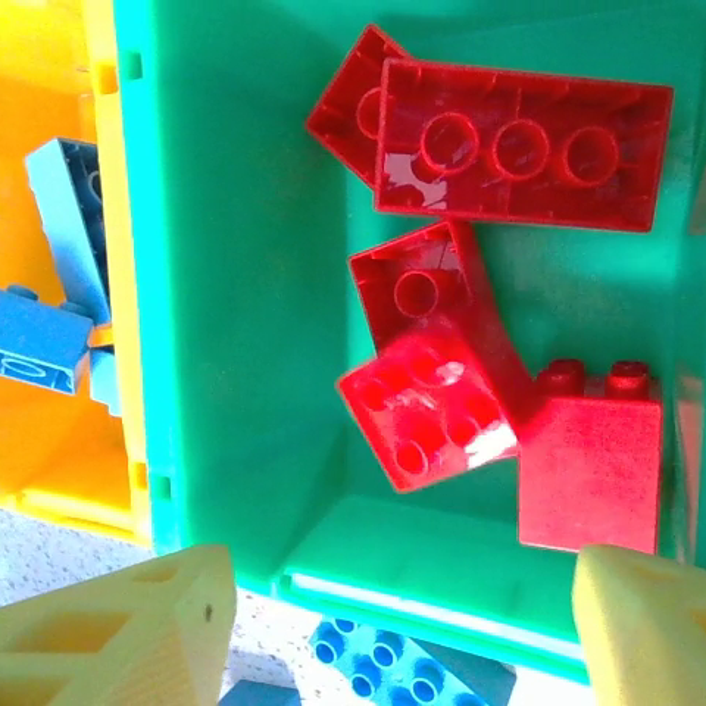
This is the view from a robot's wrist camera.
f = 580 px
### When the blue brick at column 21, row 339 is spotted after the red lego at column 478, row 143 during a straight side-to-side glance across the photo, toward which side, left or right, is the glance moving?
left

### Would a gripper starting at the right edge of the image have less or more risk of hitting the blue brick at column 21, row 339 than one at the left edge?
less

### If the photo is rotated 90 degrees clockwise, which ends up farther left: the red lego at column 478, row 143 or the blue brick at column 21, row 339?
the blue brick

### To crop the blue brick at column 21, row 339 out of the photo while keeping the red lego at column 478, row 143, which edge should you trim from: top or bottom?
bottom

